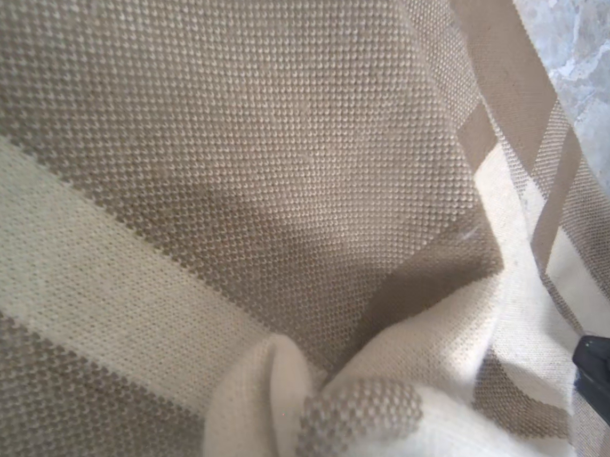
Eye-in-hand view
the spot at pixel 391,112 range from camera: 11 cm
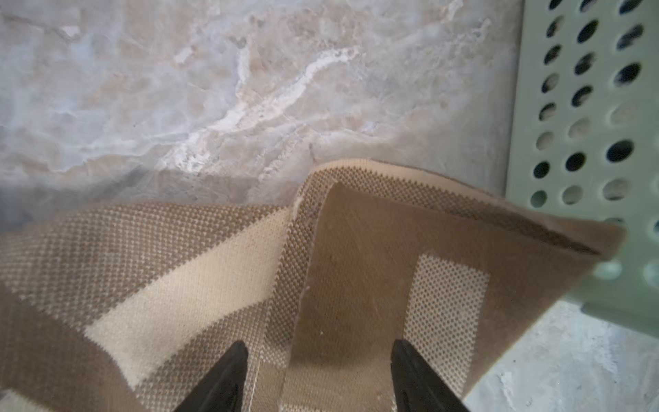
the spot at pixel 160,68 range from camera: 12 cm
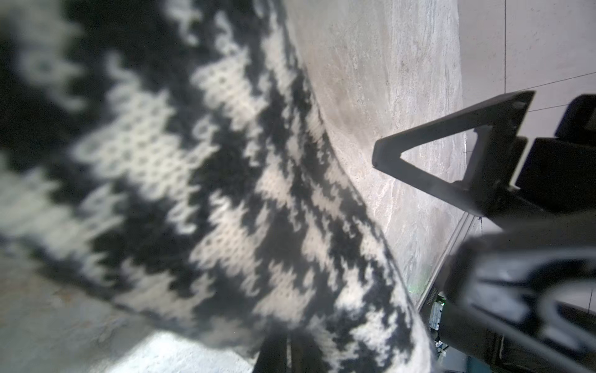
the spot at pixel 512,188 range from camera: 14 cm
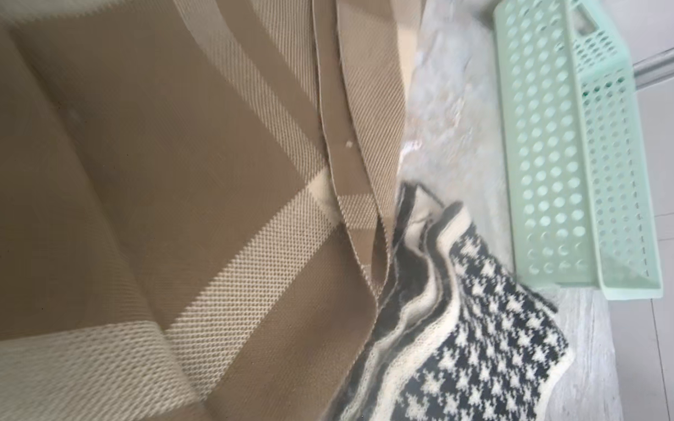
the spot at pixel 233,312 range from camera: 18 cm
